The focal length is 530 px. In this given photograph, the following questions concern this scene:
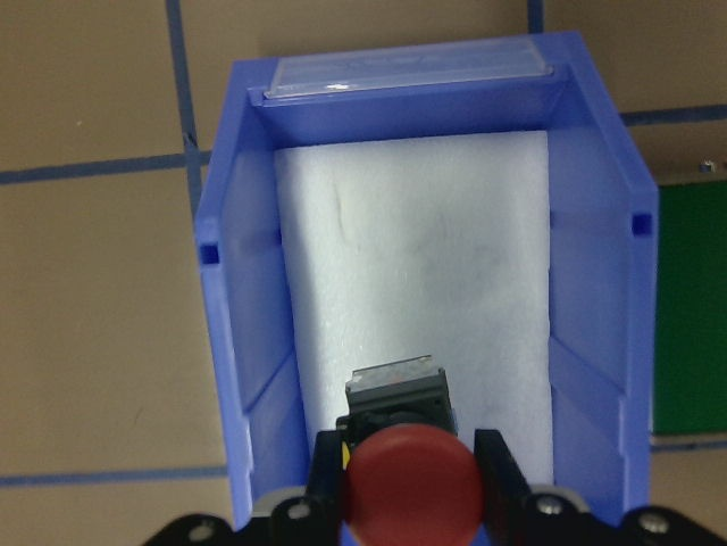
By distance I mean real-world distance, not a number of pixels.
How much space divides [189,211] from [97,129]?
0.278 feet

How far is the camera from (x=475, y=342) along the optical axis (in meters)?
0.347

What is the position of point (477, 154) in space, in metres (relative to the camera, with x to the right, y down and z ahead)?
(0.069, -0.076, 0.330)

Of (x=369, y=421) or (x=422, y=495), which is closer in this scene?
(x=422, y=495)

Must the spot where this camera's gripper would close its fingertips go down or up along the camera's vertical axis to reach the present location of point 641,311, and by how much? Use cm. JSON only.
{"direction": "up", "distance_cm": 4.2}

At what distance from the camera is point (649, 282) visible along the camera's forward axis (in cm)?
23.0

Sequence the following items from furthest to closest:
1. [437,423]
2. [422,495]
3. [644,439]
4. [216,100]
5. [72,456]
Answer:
[72,456]
[216,100]
[644,439]
[437,423]
[422,495]

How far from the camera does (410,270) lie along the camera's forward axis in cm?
34.2

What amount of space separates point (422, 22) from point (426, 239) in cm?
14.5

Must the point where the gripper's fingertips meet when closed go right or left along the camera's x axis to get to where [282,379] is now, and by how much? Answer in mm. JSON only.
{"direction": "left", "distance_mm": 63}

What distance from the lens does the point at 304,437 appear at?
36.3 centimetres

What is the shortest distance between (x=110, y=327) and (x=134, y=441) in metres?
0.090

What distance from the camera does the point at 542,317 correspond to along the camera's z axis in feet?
1.125

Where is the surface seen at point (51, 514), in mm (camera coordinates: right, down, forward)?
(-248, 189, 412)

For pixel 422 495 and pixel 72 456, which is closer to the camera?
pixel 422 495

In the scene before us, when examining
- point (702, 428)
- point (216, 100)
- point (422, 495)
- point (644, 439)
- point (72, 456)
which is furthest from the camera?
point (72, 456)

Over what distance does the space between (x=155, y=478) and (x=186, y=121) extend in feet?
0.879

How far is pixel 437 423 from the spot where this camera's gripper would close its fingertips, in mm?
18

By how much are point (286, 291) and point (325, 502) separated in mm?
238

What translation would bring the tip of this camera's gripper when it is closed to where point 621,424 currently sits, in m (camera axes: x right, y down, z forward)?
(0.106, 0.012, 0.085)

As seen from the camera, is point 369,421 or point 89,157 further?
point 89,157

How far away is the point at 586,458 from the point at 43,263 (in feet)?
1.267

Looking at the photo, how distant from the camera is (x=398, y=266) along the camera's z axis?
34.2cm

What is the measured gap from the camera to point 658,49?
346mm

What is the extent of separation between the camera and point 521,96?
0.299 m

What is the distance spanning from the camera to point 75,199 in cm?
37.6

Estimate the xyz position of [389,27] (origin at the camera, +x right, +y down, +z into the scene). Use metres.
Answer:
(0.015, -0.164, 0.351)
